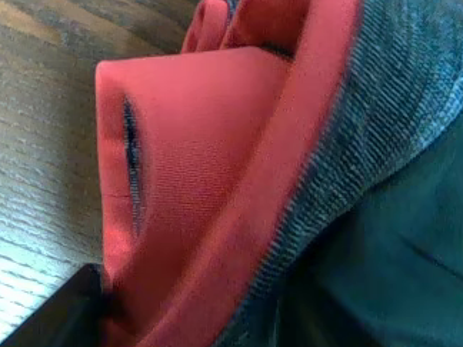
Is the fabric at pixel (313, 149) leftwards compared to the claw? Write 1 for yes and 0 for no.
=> 0
